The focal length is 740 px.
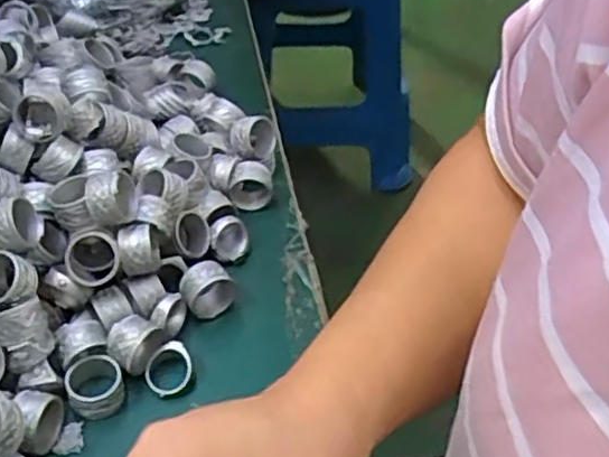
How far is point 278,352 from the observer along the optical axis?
0.39m

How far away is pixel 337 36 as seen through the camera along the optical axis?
1535 mm

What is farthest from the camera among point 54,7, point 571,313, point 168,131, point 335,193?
point 335,193

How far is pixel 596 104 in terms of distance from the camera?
0.748 feet

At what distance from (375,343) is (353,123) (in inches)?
44.13

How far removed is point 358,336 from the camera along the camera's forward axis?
0.30 meters

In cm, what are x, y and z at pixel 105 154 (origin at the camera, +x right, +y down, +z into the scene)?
(-11.2, -4.2, 40.7)

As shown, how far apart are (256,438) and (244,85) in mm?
434

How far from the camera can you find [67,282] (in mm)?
370

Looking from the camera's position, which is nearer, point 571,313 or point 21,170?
point 571,313

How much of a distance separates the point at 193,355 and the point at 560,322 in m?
0.21

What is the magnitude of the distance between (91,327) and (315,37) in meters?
1.20

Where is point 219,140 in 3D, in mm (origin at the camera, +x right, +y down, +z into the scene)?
(-56, -58, 482)

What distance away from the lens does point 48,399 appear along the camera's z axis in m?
0.35

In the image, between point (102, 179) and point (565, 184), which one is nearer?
point (565, 184)

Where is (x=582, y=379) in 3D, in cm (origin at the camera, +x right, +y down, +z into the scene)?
(7.8, 4.2, 21.7)

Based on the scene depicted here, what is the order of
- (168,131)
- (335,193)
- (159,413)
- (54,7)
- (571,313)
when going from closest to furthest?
(571,313) → (159,413) → (168,131) → (54,7) → (335,193)

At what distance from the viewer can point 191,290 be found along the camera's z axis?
15.63 inches

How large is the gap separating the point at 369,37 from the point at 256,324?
1.00 metres

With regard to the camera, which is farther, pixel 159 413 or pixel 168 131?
pixel 168 131

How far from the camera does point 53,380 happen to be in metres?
0.36

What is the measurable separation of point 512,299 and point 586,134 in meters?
0.06

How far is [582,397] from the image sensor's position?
0.22 metres
